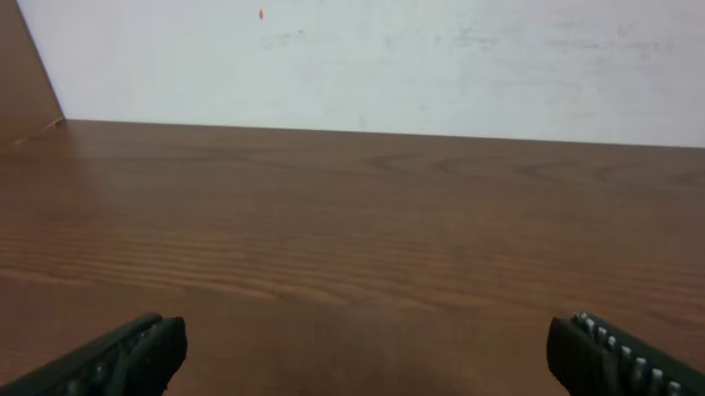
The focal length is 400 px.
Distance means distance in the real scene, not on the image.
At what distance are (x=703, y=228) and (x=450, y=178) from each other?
0.27m

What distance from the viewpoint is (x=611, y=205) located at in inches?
17.59

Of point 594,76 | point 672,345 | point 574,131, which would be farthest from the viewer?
point 574,131

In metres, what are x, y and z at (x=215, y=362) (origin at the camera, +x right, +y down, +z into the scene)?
(-0.097, 0.117, 0.286)

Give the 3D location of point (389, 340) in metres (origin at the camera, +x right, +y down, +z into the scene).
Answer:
(0.028, 0.107, 0.299)

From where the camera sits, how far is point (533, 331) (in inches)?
11.83

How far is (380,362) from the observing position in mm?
283

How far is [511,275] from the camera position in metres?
0.35

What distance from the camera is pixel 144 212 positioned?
0.45 metres

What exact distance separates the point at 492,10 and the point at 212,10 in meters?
0.38

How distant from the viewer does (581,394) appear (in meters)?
0.09

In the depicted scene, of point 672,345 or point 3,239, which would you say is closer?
point 672,345

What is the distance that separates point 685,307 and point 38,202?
2.158 feet

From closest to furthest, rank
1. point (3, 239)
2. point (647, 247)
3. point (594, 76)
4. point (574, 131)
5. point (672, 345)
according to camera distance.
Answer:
1. point (672, 345)
2. point (647, 247)
3. point (3, 239)
4. point (594, 76)
5. point (574, 131)

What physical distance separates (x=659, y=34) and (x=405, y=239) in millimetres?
450

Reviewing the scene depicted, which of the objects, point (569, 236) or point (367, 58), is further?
point (367, 58)

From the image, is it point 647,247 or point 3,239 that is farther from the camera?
point 3,239

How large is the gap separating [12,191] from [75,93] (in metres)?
0.24

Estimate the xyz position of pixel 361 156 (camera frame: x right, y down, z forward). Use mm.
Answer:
(12, -58, 557)

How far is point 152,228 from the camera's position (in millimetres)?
421

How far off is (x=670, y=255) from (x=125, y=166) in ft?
2.10

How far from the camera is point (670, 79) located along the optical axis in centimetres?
53.2

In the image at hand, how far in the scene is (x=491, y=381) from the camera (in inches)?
10.53
